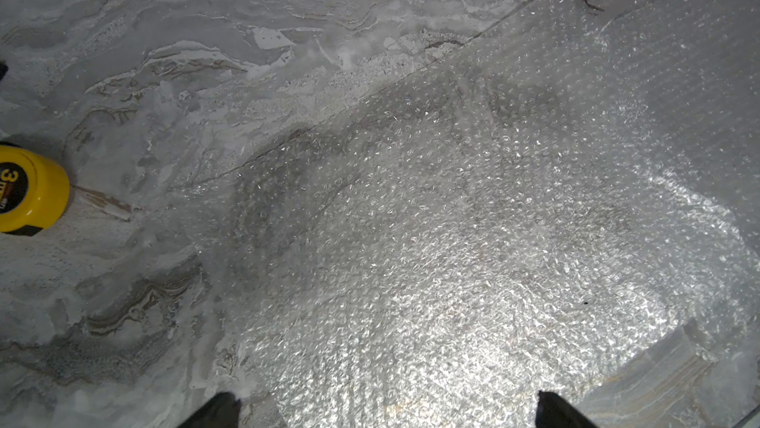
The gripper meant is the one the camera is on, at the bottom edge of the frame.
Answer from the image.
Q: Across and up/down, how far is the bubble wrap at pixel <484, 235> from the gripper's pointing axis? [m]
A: Shift 0.082 metres right and 0.031 metres down.
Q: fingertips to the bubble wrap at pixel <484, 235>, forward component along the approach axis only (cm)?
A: Approximately 18.3 centimetres.
